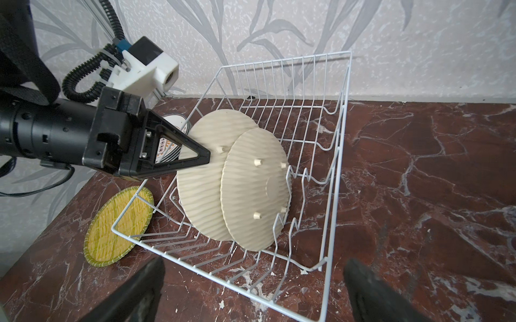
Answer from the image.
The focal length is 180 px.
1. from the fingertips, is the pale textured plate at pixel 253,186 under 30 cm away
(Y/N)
Y
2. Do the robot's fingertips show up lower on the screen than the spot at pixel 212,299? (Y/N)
N
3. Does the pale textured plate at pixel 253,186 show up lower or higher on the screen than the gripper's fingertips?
higher
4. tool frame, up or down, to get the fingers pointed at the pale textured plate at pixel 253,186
down
